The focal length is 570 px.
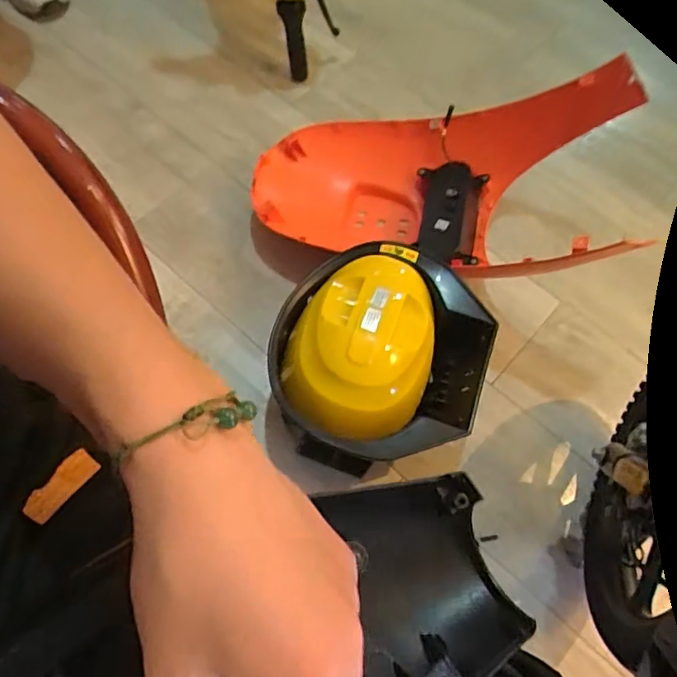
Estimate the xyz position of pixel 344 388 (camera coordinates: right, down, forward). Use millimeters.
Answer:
(8, 64, 734)

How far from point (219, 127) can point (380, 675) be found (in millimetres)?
953

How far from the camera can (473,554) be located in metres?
0.27

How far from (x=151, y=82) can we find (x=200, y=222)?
0.35 metres

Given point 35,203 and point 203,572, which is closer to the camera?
point 203,572

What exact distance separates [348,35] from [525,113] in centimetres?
44.6

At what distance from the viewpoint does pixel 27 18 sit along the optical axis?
1.10 metres

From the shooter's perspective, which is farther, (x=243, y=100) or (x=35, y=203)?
(x=243, y=100)

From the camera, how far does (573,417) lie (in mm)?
842

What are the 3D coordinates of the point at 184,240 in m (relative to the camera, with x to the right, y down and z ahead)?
(-0.266, -0.170, 0.981)

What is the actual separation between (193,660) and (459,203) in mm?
827

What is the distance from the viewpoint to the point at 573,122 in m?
0.86

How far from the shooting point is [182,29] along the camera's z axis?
1.12 meters

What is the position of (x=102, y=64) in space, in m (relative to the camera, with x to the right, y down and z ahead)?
(-0.445, -0.516, 1.074)

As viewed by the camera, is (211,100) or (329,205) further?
(211,100)

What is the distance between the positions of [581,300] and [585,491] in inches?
11.86

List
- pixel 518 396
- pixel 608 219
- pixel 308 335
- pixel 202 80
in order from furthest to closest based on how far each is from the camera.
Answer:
pixel 202 80 → pixel 608 219 → pixel 518 396 → pixel 308 335

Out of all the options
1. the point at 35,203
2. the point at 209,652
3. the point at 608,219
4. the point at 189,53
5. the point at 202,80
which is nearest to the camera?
the point at 209,652

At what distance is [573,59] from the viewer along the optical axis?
1.21m

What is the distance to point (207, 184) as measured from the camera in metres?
0.99

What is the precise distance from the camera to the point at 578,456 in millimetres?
828

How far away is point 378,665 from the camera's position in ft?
0.88

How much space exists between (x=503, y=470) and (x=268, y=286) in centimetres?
45.5
